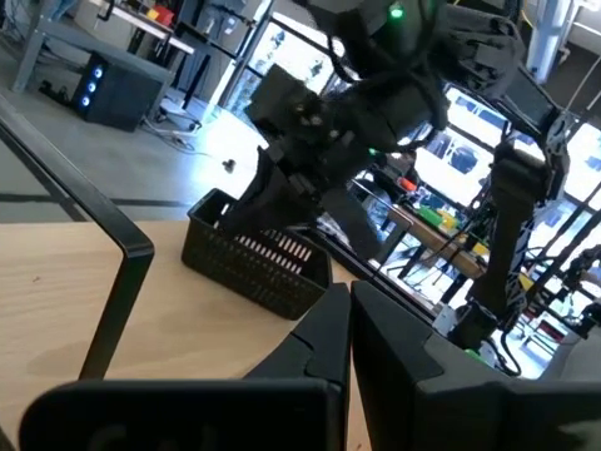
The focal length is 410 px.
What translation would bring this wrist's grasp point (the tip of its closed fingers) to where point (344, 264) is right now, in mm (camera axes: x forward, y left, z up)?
(693, -76, -58)

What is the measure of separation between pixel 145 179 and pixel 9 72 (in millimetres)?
1447

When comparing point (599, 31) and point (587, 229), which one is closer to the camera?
point (599, 31)

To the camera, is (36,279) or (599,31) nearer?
(36,279)

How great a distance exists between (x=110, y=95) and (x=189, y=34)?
4.037 feet

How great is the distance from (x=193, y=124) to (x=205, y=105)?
0.799 ft

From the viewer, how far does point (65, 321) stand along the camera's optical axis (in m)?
0.262

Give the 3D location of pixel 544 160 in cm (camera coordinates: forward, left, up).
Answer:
(48.1, -29.5, 7.8)

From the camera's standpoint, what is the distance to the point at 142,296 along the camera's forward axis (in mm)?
326

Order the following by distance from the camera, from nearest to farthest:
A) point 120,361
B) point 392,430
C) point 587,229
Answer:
1. point 392,430
2. point 120,361
3. point 587,229

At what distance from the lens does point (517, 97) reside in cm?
39.6

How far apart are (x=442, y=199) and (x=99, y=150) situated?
9.499 ft

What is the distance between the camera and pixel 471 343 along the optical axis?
718 millimetres

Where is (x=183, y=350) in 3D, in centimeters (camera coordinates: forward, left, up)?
(30.0, 8.6, -9.2)

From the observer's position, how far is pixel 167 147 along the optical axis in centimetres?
373.9

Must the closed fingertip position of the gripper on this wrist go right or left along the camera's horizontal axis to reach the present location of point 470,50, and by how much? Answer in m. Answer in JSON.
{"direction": "right", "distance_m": 0.117}

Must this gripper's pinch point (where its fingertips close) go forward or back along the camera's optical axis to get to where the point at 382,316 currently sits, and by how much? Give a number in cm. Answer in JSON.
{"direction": "back", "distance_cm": 2.8}

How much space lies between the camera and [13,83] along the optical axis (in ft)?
9.819

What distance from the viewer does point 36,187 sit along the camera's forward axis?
213.0cm

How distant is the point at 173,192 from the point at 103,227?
2962 millimetres

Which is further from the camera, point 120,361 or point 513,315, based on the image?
point 513,315

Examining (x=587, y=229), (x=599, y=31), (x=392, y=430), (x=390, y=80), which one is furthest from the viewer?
(x=587, y=229)

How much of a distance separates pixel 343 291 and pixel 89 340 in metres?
0.224

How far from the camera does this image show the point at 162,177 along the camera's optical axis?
3.088m

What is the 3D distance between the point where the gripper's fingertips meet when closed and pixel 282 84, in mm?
206

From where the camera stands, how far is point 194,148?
403.8 centimetres

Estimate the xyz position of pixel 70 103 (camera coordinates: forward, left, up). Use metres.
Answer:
(3.193, 1.789, 0.951)
